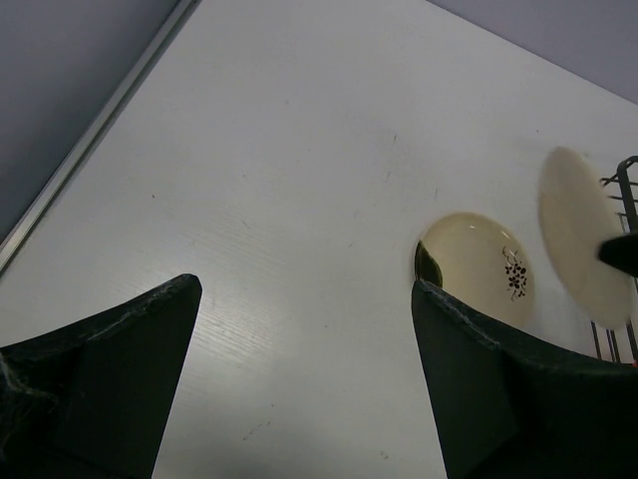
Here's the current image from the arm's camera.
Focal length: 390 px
What's the distance to the point at (219, 352) from the camera position?

approximately 37 cm

The point at (509, 22) — depth?

approximately 59 cm

Along the viewing direction, how far away is the held plate near (583, 235)?

approximately 26 cm

the camera and the point at (630, 204) less than 60 cm apart?

yes

Tell me which of the point at (51, 230) and the point at (447, 98) is more distant from the lens.

the point at (447, 98)

Let me know whether the point at (416, 298) is farther from the camera than 7 cm.

yes

